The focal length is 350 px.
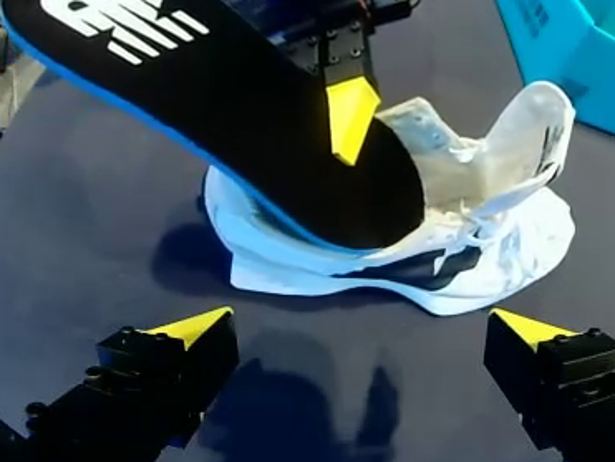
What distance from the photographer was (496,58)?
37.8 cm

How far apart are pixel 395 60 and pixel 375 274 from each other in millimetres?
272

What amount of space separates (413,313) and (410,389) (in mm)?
60

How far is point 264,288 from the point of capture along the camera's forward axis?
0.250 metres

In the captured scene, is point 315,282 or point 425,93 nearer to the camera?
point 315,282

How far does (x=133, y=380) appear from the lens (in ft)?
0.222

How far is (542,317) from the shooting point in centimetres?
25.4

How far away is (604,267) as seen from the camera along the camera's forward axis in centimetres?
27.2

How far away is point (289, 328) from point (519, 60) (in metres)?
0.448

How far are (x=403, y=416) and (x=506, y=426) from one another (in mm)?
92

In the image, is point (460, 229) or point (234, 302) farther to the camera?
point (234, 302)

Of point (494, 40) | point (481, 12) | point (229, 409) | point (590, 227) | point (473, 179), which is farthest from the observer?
point (481, 12)

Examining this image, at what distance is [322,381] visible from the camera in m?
0.236

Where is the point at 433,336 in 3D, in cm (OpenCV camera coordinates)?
(9.4, 8.4, 24.9)

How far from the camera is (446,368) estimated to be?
0.787 ft

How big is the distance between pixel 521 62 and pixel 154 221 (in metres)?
0.484

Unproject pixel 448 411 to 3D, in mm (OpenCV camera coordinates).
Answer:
(101, 143, 227)

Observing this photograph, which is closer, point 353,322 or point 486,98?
point 353,322

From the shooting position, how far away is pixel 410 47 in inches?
14.58

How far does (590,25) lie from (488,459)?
1.402ft

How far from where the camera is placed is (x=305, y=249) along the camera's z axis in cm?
18.9

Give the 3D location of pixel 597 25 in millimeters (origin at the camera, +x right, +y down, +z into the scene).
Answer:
(623, -439, 462)

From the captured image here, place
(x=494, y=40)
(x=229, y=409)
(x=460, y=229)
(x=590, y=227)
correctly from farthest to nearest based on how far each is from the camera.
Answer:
(x=494, y=40) → (x=590, y=227) → (x=229, y=409) → (x=460, y=229)
